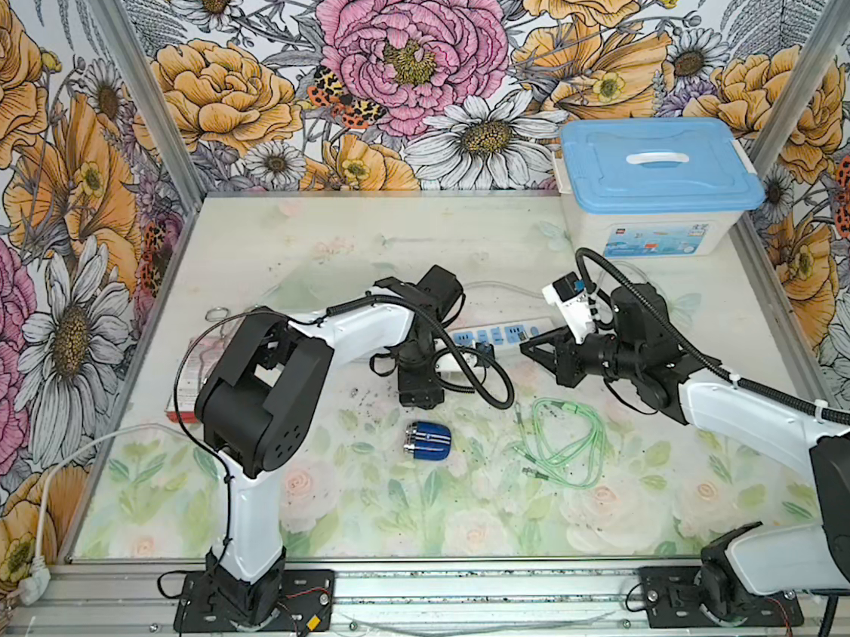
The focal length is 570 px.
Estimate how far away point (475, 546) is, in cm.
80.5
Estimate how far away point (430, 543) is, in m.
0.807
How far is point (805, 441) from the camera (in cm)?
49.0
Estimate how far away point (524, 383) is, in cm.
96.1
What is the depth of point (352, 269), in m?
1.123
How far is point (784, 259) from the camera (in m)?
1.140
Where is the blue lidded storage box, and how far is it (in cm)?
(629, 187), 101.6 cm
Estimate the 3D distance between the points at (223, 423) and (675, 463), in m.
0.675
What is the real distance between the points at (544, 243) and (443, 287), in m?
0.418
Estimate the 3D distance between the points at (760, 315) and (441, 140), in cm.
69.1
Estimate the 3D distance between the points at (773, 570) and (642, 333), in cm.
27.1
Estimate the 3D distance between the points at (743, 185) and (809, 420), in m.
0.601
